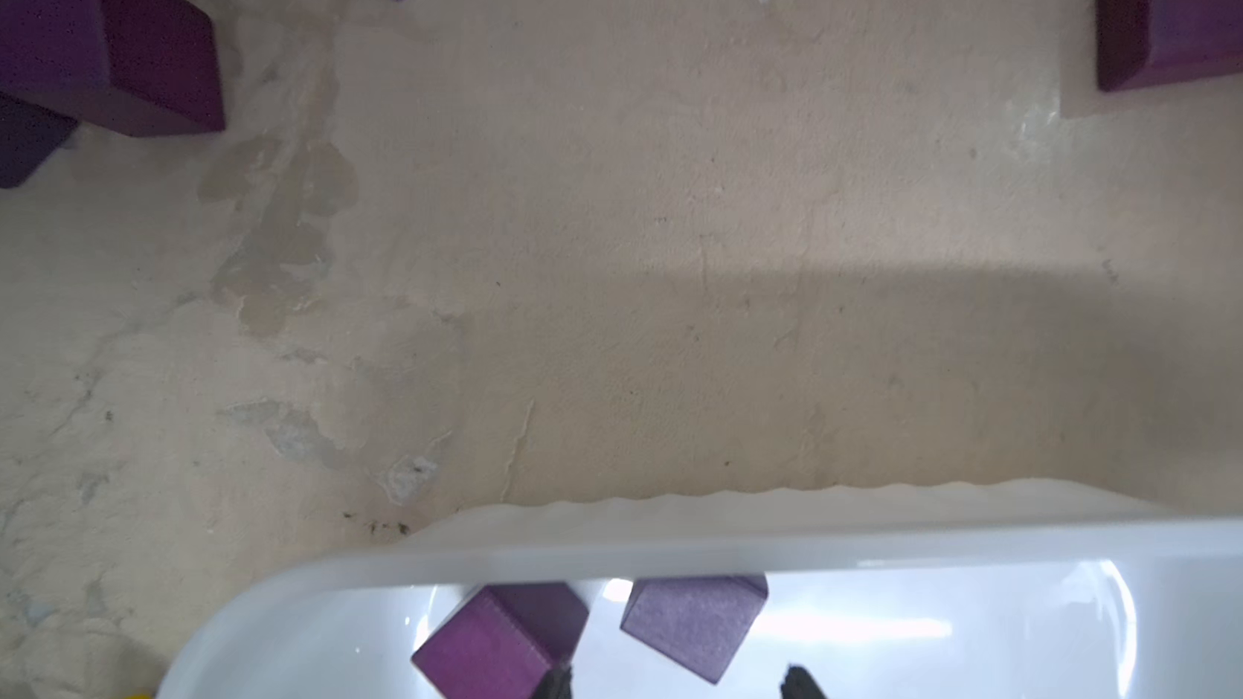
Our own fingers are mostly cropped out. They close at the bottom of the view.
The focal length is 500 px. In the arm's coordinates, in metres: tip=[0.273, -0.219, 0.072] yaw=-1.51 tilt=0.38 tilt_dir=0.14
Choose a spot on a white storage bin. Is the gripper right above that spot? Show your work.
White storage bin: at (838, 543)
Going straight down, the gripper lands at: (683, 595)
Offset right in the image ~ 0.026 m
Offset up in the image ~ 0.030 m
Image right, in the arm's axes = (cos(yaw), sin(yaw)) = (cos(-1.51), sin(-1.51)) = (0.061, -0.998)
Image up, in the arm's axes = (-sin(yaw), cos(yaw)) = (0.998, 0.061)
Move = offset right * image right + offset up * image up = 0.026 * (0.061, -0.998) + 0.030 * (0.998, 0.061) = (0.032, -0.024) m
Goal = tip + move = (0.273, -0.219) + (0.032, -0.024) = (0.305, -0.243) m
Distance to move = sqrt(0.032**2 + (-0.024)**2) = 0.040 m
Lined up (within 0.02 m)? 0.040 >= 0.02, so no
